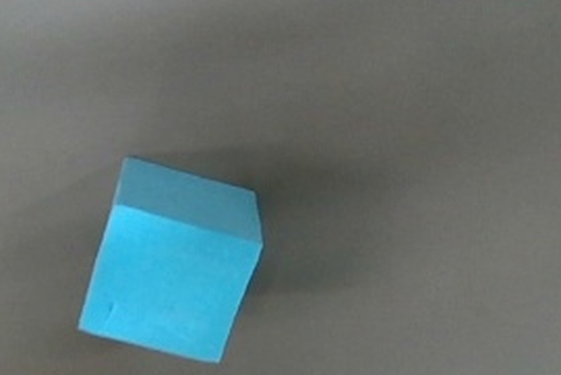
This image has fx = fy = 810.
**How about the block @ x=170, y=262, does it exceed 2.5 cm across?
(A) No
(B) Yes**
(B) Yes

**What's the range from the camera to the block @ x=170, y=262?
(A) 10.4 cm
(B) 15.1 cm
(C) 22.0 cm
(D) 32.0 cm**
(D) 32.0 cm

